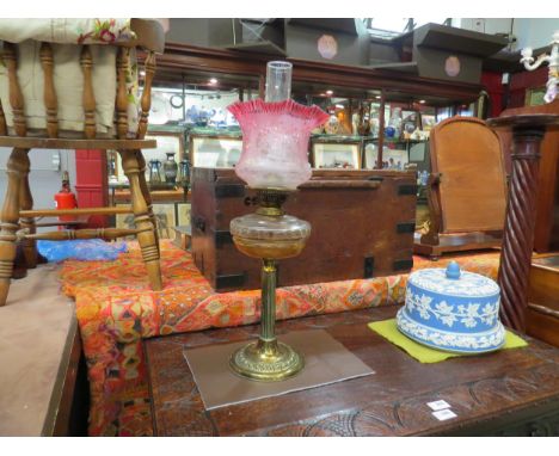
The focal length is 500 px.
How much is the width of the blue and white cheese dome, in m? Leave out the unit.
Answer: 0.25
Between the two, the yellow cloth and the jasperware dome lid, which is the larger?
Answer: yellow cloth
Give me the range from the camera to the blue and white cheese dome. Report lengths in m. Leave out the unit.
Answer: 1.22
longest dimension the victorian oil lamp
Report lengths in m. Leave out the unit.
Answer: 0.64
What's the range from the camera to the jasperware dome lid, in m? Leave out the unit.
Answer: 1.26
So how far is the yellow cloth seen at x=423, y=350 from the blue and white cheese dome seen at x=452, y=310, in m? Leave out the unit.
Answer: 0.13
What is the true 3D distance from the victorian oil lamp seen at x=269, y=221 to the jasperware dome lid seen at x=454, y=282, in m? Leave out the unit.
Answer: 0.53
